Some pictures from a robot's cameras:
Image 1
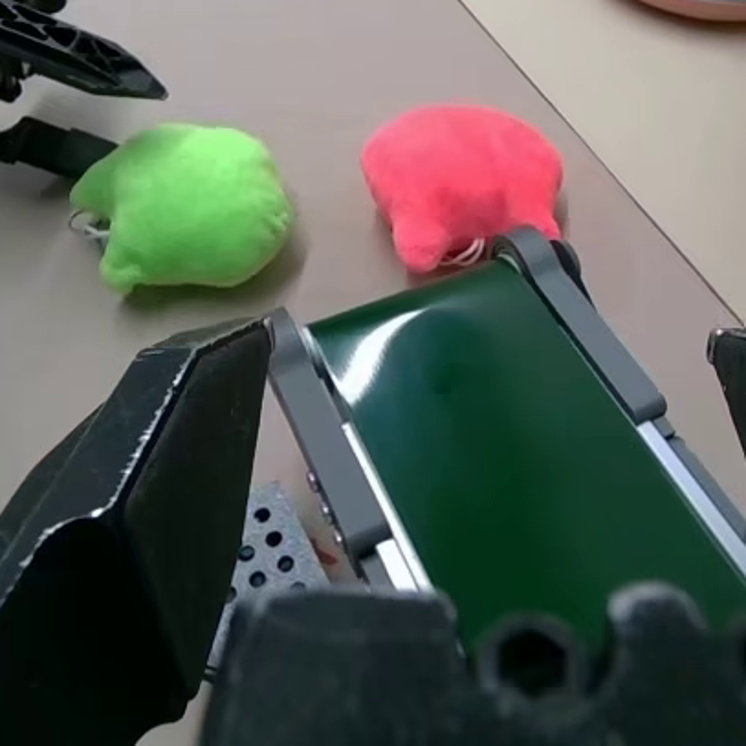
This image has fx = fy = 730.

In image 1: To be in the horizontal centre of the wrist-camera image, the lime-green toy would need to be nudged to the right.
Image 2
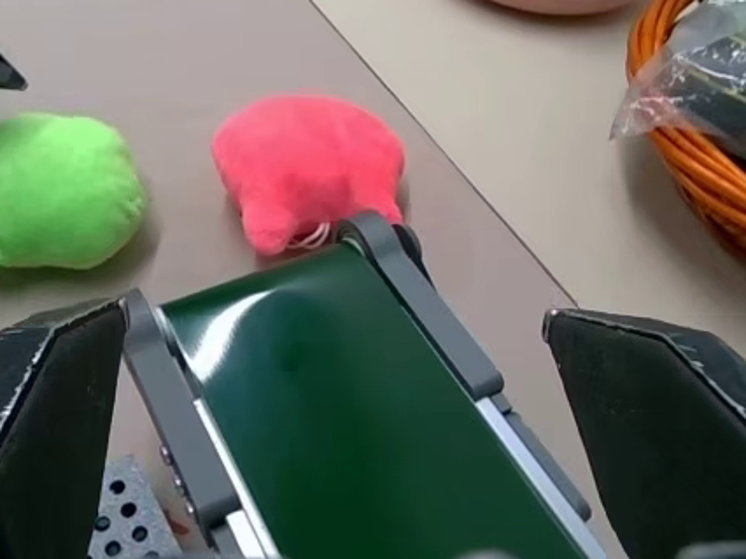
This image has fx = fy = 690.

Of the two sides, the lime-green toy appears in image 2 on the left.
